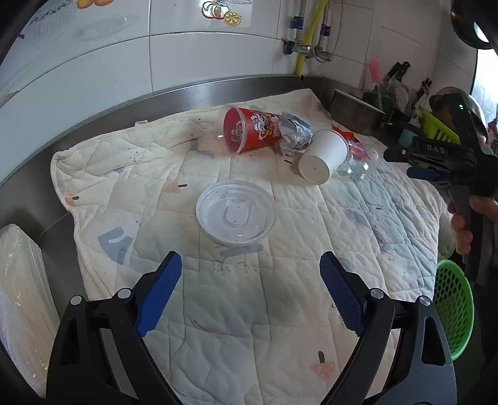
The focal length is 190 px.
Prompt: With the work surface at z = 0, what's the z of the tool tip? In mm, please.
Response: 67 millimetres

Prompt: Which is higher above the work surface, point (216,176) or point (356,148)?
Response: Point (356,148)

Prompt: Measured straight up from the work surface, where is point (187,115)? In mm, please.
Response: 59 millimetres

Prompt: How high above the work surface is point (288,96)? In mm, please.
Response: 49 millimetres

